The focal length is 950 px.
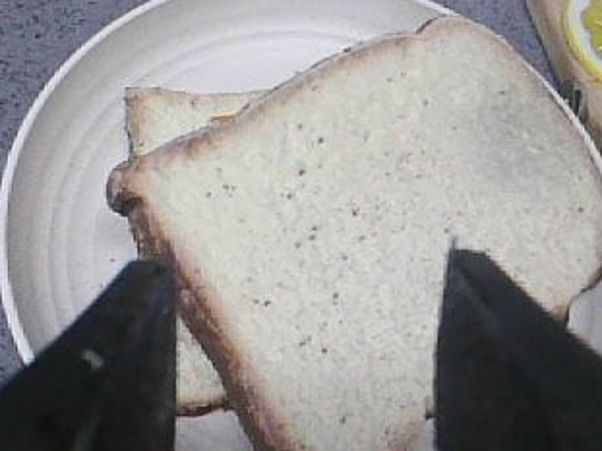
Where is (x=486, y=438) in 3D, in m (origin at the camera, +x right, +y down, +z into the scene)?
(0.019, 0.022, 0.102)

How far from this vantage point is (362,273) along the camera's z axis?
0.893ft

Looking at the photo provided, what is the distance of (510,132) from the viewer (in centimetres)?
29.7

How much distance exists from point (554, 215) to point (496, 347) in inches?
8.17

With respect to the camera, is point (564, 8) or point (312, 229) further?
point (564, 8)

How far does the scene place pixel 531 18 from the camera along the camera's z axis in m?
0.383

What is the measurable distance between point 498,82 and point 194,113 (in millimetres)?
101

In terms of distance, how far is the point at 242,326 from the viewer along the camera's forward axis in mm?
259

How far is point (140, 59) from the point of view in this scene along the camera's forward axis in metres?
0.328

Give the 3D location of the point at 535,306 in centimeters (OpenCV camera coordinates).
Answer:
(2.5, 0.8, 10.3)

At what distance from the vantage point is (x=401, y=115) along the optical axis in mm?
286

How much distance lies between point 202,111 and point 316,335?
0.095 meters

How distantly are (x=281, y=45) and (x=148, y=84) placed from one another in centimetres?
5.3

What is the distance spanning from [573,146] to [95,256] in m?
0.157

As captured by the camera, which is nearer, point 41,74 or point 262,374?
point 262,374

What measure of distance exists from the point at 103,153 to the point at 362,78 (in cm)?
9.4

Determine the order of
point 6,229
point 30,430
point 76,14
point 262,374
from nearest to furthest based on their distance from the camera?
point 30,430
point 262,374
point 6,229
point 76,14

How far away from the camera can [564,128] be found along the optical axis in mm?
305

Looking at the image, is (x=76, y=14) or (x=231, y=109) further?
(x=76, y=14)

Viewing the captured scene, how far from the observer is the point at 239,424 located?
0.290 metres

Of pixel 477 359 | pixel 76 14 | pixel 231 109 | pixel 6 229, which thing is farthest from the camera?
pixel 76 14

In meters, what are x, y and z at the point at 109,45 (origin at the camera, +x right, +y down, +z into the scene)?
(-0.065, -0.061, 0.319)

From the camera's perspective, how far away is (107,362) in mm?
90
